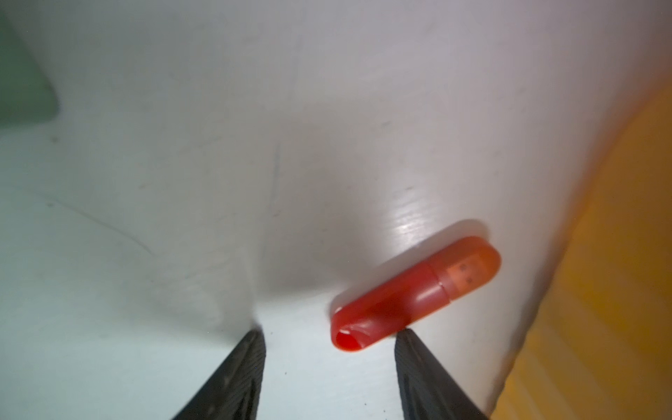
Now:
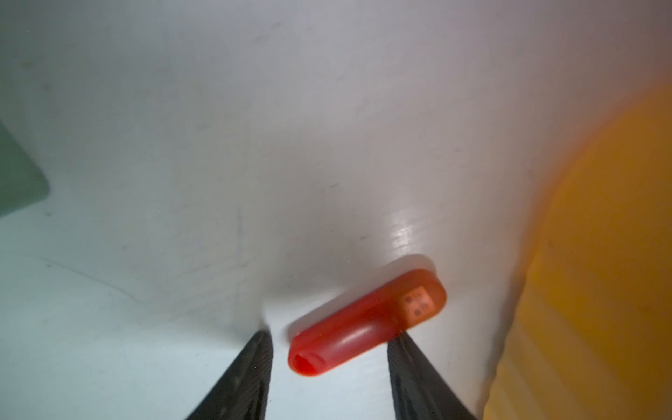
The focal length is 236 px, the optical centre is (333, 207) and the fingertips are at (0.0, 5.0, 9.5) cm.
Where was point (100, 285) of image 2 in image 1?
[109, 232]
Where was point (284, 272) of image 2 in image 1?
[318, 226]
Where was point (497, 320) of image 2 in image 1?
[530, 289]
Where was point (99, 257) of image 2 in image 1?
[110, 197]
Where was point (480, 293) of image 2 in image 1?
[518, 258]
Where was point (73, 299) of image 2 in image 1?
[77, 248]
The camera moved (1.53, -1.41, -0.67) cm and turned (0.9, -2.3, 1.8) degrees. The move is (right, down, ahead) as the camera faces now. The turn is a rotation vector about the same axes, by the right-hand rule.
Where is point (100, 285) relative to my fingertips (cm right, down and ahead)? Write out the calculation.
In image 1: (109, 232)
Lens distortion: small, but non-square pixels can throw off triangulation
Estimated depth ≈ 8.0 cm
Right of the camera ≈ -8.0 cm
Down from the camera ≈ 2.5 cm
Offset = (right, down, depth) − fingertips = (-8.0, 2.5, 8.0) − (0.0, 5.0, 9.5) = (-8.0, -2.5, -1.5) cm
Between the fingers? no
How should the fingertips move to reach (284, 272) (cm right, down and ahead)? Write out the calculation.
In image 1: (318, 226)
Lens distortion: small
Corrected for the turn = (318, 226) rotated by (-0.9, 2.3, -1.8) degrees = (328, 230)
Shift in x = 328 − 284 = 44 px
Pixels from centre = 328 − 333 = -5 px
Depth = (focal length × move right − pixels from centre × move ahead) / shift = (236 × 1.53 − (-5) × (-0.67)) / 44 = (361.08 − 3.35) / 44 = 357.73 / 44 = 8.1 cm
Right of the camera = (x − centre x) × depth / focal length = (284 − 333) × 8.1 / 236 = -1.7 cm
Down from the camera = (y − centre y) × depth / focal length = (272 − 207) × 8.1 / 236 = 2.2 cm
Offset = (right, down, depth) − fingertips = (-1.7, 2.2, 8.1) − (0.0, 5.0, 9.5) = (-1.7, -2.8, -1.4) cm
Between the fingers? no
